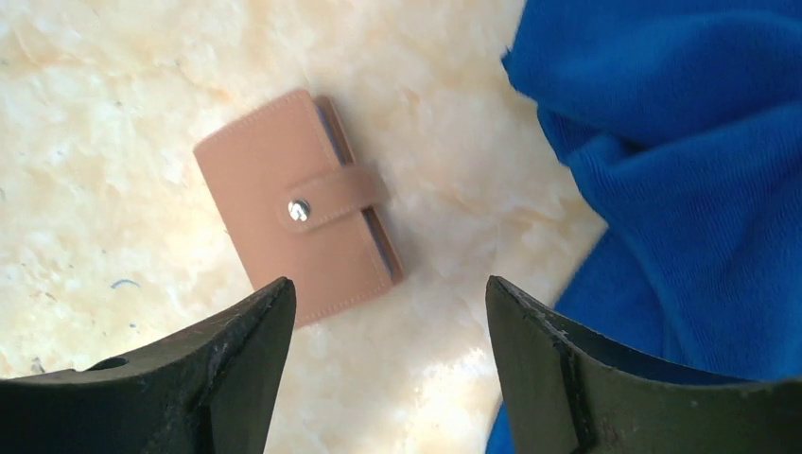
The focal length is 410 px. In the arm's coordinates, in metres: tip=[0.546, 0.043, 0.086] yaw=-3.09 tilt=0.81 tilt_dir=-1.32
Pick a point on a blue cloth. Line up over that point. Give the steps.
Blue cloth: at (681, 161)
Spot straight below the gripper: (417, 260)
Gap right in the image ≈ 0.101 m
Gap up in the image ≈ 0.045 m
Image right, in the arm's axes = (cos(yaw), sin(yaw)) = (cos(-3.09), sin(-3.09)) = (-0.999, -0.052)
Image up, in the arm's axes = (-sin(yaw), cos(yaw)) = (0.052, -0.999)
Move = gap right · image right + gap up · image up = 0.101 · (-0.999, -0.052) + 0.045 · (0.052, -0.999) = (-0.099, -0.050) m
Goal = tip + move = (0.546, 0.043) + (-0.099, -0.050) = (0.447, -0.007) m
Distance to move = √((-0.099)² + (-0.050)²) = 0.111 m
Lined up already (within 0.02 m)? 0.111 ≥ 0.02, so no
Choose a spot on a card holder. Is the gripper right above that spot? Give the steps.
Card holder: at (297, 209)
Spot straight below the gripper: (417, 260)
Gap right in the image ≈ -0.052 m
Gap up in the image ≈ 0.027 m
Image right, in the arm's axes = (cos(yaw), sin(yaw)) = (cos(-3.09), sin(-3.09)) = (-0.999, -0.052)
Image up, in the arm's axes = (-sin(yaw), cos(yaw)) = (0.052, -0.999)
Move = gap right · image right + gap up · image up = -0.052 · (-0.999, -0.052) + 0.027 · (0.052, -0.999) = (0.053, -0.024) m
Goal = tip + move = (0.546, 0.043) + (0.053, -0.024) = (0.599, 0.019) m
Distance to move = √(0.053² + (-0.024)²) = 0.058 m
Lined up (within 0.02 m)? 0.058 ≥ 0.02, so no
